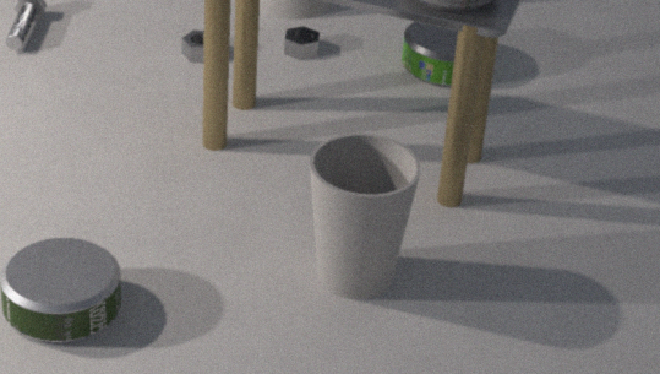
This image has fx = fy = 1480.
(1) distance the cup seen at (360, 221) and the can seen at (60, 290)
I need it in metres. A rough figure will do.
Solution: 0.2
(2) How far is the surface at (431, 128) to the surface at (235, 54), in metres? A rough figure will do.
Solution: 0.2
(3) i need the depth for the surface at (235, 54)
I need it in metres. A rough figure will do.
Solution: 1.3
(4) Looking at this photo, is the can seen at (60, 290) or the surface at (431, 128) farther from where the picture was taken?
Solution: surface at (431, 128)
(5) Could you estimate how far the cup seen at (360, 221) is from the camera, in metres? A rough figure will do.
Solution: 1.1
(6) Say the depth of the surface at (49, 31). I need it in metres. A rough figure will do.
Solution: 1.4
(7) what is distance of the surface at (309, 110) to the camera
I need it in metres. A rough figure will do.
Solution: 1.3
